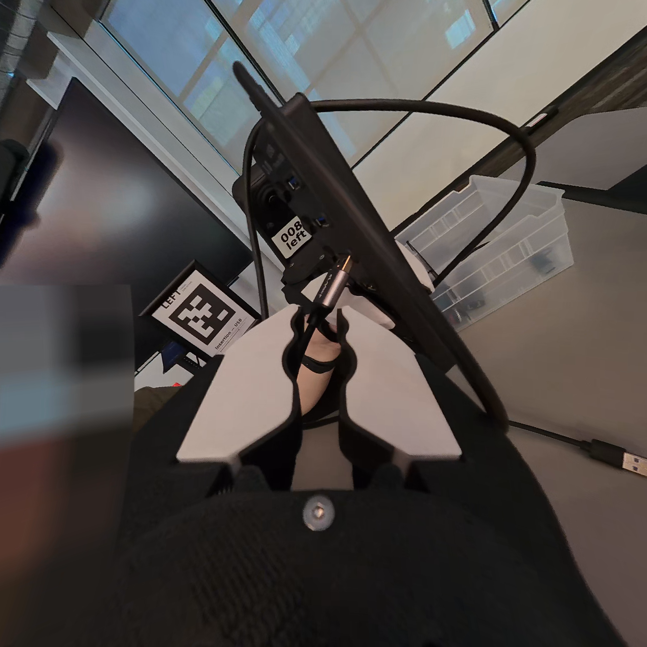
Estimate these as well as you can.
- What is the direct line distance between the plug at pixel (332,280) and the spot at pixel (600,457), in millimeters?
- Around 248 mm, point to point.
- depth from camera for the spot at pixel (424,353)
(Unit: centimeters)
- Somewhere near 17 cm.
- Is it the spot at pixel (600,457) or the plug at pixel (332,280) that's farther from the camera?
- Probably the spot at pixel (600,457).
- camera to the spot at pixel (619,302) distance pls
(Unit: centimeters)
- Approximately 27 cm.
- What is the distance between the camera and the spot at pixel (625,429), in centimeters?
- I'd say 21 cm.
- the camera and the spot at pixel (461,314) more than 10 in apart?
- yes
